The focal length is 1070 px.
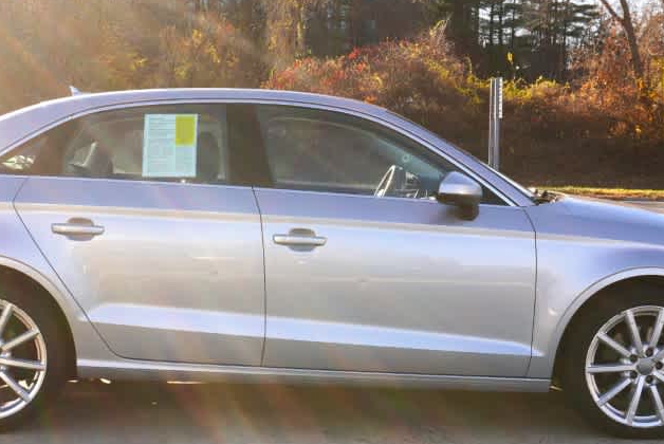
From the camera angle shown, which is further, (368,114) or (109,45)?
(109,45)

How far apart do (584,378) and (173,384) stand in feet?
8.12

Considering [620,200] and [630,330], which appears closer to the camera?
[630,330]

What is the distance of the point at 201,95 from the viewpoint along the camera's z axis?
5.34 meters

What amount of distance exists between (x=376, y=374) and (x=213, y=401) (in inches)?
48.7

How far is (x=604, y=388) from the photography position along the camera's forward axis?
210 inches

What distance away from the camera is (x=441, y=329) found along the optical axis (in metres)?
5.10

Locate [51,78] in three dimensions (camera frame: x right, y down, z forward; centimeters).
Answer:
(-1222, -624, 4634)

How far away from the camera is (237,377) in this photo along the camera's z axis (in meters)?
5.14

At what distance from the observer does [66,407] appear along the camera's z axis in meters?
5.76

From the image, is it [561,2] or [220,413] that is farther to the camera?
[561,2]

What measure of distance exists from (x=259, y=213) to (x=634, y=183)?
1336 inches

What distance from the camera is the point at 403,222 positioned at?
5075 mm

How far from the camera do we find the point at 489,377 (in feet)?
17.0

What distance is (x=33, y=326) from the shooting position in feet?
16.7

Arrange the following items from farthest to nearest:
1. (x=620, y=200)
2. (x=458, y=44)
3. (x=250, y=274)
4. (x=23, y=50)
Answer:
1. (x=458, y=44)
2. (x=23, y=50)
3. (x=620, y=200)
4. (x=250, y=274)

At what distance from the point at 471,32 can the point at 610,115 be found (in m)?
40.4

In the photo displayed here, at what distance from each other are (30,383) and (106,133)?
1330 millimetres

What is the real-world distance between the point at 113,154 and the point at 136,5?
47141 millimetres

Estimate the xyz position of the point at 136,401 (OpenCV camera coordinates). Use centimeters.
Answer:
(-109, 100, 593)

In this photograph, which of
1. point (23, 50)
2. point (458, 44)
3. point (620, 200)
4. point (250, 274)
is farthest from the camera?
point (458, 44)

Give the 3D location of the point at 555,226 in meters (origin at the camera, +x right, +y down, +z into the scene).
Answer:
(1.07, 0.02, 5.18)

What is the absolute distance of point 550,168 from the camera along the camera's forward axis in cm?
3936
